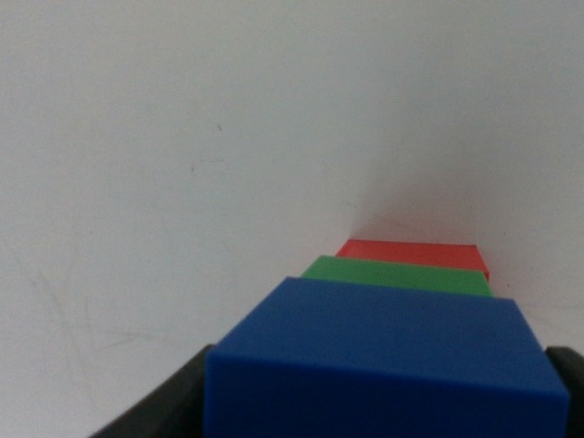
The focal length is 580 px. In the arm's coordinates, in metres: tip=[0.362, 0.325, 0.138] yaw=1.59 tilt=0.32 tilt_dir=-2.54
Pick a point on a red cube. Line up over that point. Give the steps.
Red cube: pixel (415, 253)
Going straight down, the gripper lands at: (383, 388)
Offset right in the picture ≈ -0.001 m
Offset up in the picture ≈ 0.016 m
Picture right, in the arm's axes = (cos(yaw), sin(yaw)) = (cos(1.59), sin(1.59)) = (-0.019, 1.000)
Picture up, in the arm's axes = (-sin(yaw), cos(yaw)) = (-1.000, -0.019)
Move = offset right × picture right + offset up × picture up = -0.001 × (-0.019, 1.000) + 0.016 × (-1.000, -0.019) = (-0.016, -0.001) m
New position = tip + move = (0.362, 0.325) + (-0.016, -0.001) = (0.346, 0.324) m
Distance to move = √((-0.016)² + (-0.001)²) = 0.016 m
Lined up to begin with (within 0.02 m)? 0.016 < 0.02, so yes
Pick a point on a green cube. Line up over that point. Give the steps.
Green cube: pixel (398, 275)
Going straight down, the gripper lands at: (383, 388)
Offset right in the picture ≈ -0.003 m
Offset up in the picture ≈ 0.014 m
Picture right, in the arm's axes = (cos(yaw), sin(yaw)) = (cos(1.59), sin(1.59)) = (-0.019, 1.000)
Picture up, in the arm's axes = (-sin(yaw), cos(yaw)) = (-1.000, -0.019)
Move = offset right × picture right + offset up × picture up = -0.003 × (-0.019, 1.000) + 0.014 × (-1.000, -0.019) = (-0.014, -0.003) m
New position = tip + move = (0.362, 0.325) + (-0.014, -0.003) = (0.348, 0.322) m
Distance to move = √((-0.014)² + (-0.003)²) = 0.014 m
Lined up to begin with (within 0.02 m)? 0.014 < 0.02, so yes
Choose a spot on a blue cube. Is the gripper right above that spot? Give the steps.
Blue cube: pixel (382, 369)
Going straight down, the gripper lands at: (383, 388)
Offset right in the picture ≈ 0.003 m
Offset up in the picture ≈ 0.014 m
Picture right, in the arm's axes = (cos(yaw), sin(yaw)) = (cos(1.59), sin(1.59)) = (-0.019, 1.000)
Picture up, in the arm's axes = (-sin(yaw), cos(yaw)) = (-1.000, -0.019)
Move = offset right × picture right + offset up × picture up = 0.003 × (-0.019, 1.000) + 0.014 × (-1.000, -0.019) = (-0.014, 0.003) m
New position = tip + move = (0.362, 0.325) + (-0.014, 0.003) = (0.348, 0.328) m
Distance to move = √((-0.014)² + 0.003²) = 0.014 m
Lined up (within 0.02 m)? 0.014 < 0.02, so yes
